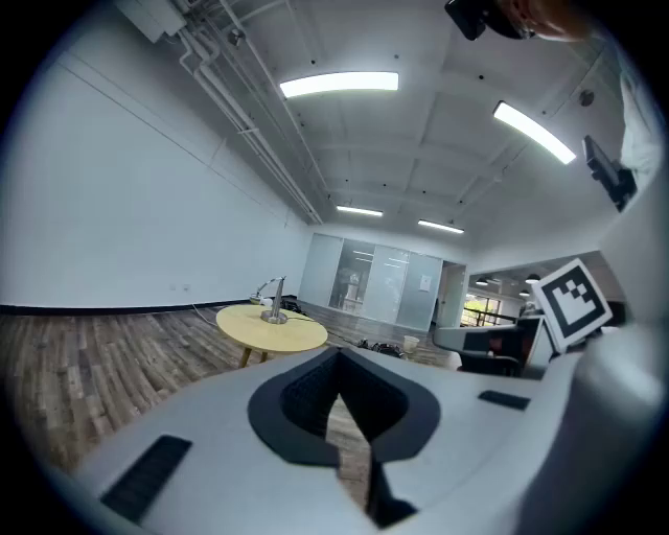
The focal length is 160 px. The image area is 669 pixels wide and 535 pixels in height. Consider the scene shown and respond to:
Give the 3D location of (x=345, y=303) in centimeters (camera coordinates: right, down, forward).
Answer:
(27.1, 109.4, 493.8)

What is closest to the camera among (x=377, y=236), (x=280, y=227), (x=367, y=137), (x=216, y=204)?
(x=216, y=204)

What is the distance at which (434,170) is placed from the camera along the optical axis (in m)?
2.915

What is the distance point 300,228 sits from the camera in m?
4.941

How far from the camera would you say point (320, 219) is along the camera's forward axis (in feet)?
16.186

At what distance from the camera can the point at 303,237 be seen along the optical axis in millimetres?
5253

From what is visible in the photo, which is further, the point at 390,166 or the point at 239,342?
the point at 390,166

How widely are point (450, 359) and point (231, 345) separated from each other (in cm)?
354.4

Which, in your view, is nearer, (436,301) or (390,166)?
(390,166)

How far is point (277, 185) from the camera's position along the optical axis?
340.2 cm

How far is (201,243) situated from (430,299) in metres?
5.730

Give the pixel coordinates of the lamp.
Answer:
[274, 300]

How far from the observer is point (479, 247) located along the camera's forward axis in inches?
162.02

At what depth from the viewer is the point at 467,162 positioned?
2274 millimetres

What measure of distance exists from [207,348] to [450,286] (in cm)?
643.8

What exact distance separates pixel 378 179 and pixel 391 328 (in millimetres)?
4056

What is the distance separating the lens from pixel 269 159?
2.340 metres

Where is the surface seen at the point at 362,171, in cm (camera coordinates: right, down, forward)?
(64.7, -250.5, 365.2)
